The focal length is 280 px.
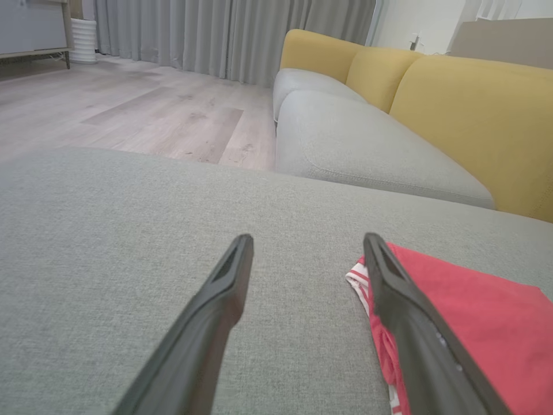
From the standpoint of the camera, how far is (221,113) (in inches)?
84.34

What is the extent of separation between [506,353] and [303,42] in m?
2.865

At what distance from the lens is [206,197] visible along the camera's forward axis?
0.351 metres

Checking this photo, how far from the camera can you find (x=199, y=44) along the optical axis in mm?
3370

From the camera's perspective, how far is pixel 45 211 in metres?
0.291

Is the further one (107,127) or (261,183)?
(107,127)

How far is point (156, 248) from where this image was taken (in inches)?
10.33

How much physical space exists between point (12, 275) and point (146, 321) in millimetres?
113

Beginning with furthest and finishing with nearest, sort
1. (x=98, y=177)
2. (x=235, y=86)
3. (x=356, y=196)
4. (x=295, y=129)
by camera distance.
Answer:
1. (x=235, y=86)
2. (x=295, y=129)
3. (x=356, y=196)
4. (x=98, y=177)

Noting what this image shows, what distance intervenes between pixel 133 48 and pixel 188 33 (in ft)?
2.226

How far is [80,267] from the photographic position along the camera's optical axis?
0.235 m

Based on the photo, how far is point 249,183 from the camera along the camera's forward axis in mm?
411

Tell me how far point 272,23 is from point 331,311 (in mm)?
3701

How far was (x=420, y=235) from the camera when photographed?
0.342m

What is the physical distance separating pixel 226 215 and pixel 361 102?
4.796 feet

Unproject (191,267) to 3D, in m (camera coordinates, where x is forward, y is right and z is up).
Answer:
(0.248, -0.072, -0.052)

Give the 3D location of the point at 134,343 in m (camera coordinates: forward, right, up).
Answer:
(0.189, -0.093, -0.090)

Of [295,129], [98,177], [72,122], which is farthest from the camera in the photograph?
[72,122]

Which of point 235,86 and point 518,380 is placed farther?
point 235,86

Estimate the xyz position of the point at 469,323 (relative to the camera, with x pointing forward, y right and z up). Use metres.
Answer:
(0.193, 0.146, -0.088)

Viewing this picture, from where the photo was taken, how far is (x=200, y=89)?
2.702m

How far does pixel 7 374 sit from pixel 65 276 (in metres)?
0.075
